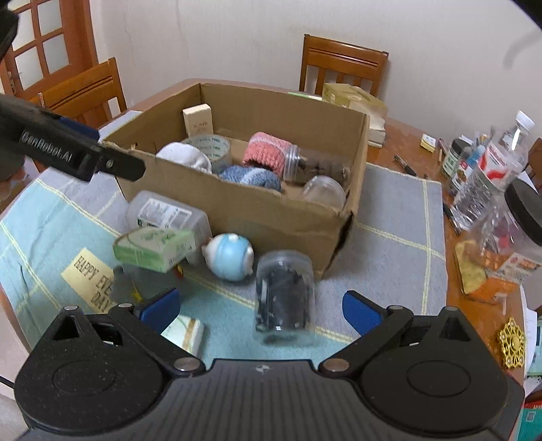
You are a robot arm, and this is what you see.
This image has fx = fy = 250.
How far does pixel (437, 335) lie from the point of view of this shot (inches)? 2.5
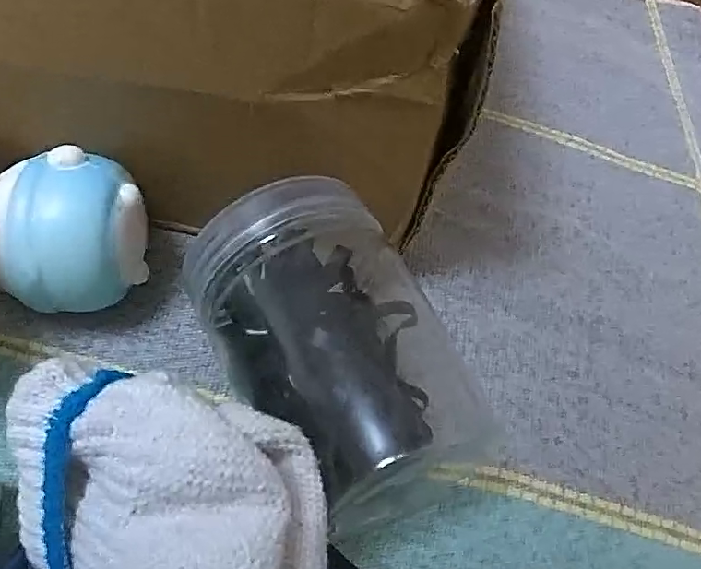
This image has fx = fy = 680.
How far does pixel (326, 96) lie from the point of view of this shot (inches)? 6.0
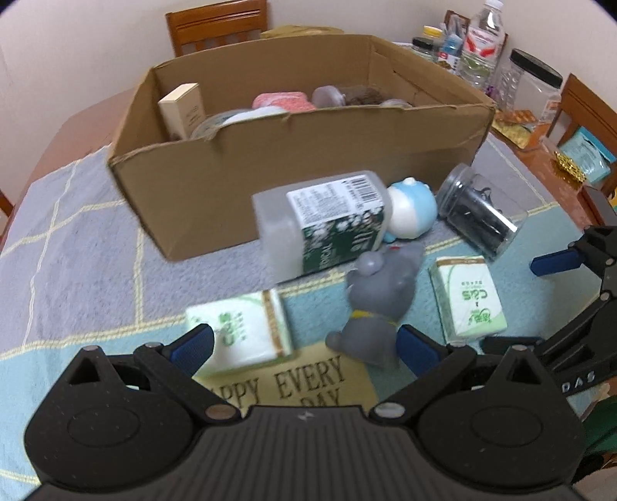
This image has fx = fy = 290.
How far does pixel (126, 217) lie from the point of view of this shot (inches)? 9.6
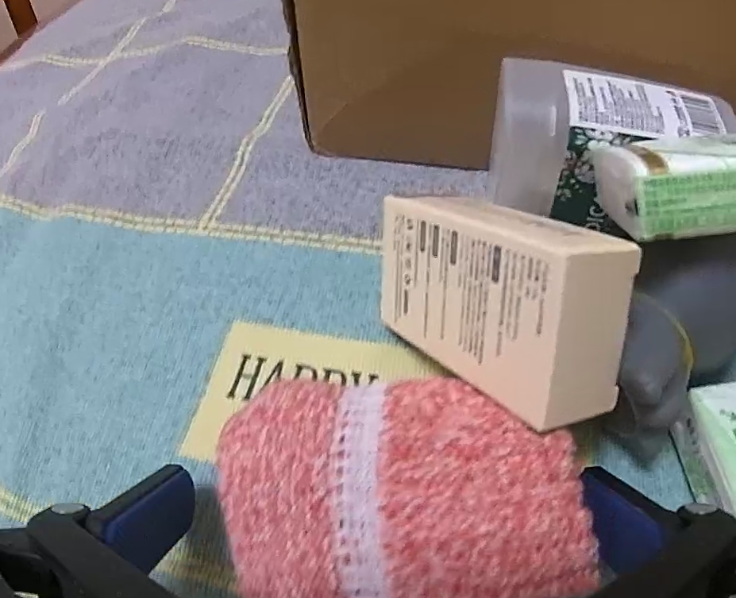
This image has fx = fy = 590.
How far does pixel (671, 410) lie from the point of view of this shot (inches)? 5.2
